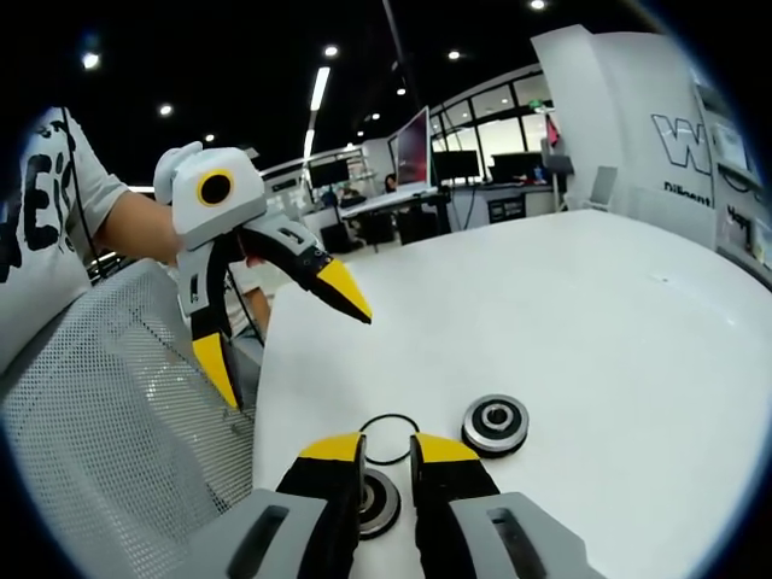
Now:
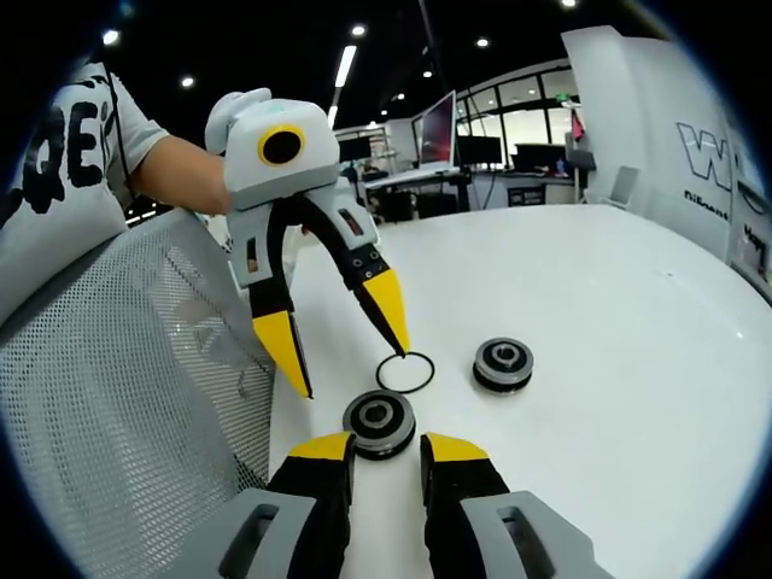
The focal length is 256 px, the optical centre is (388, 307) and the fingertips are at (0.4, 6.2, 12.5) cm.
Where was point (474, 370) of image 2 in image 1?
[464, 436]
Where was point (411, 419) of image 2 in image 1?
[394, 496]
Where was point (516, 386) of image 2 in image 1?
[511, 450]
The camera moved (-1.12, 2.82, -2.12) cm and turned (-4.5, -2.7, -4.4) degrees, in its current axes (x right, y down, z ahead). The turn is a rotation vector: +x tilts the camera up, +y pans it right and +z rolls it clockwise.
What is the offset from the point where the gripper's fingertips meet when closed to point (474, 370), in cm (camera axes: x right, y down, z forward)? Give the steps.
In image 1: (464, 436)
Lens distortion: too large to triangulate
Estimated depth: about 16.2 cm
Right of the camera: about 5.8 cm
Down from the camera: about 4.3 cm
From the fingertips = (right, down, depth) - fingertips = (5.8, 4.3, 16.2) - (0.4, 6.2, 12.5) = (5.4, -1.9, 3.7) cm
Would the fingertips close on that exact spot? no
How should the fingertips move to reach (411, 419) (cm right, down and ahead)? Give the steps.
In image 1: (394, 496)
Lens distortion: too large to triangulate
Estimated depth: about 13.3 cm
Right of the camera: about 1.3 cm
Down from the camera: about 6.2 cm
From the fingertips = (right, down, depth) - fingertips = (1.3, 6.2, 13.3) - (0.4, 6.2, 12.5) = (0.9, 0.0, 0.8) cm
Would the fingertips close on that exact spot? maybe
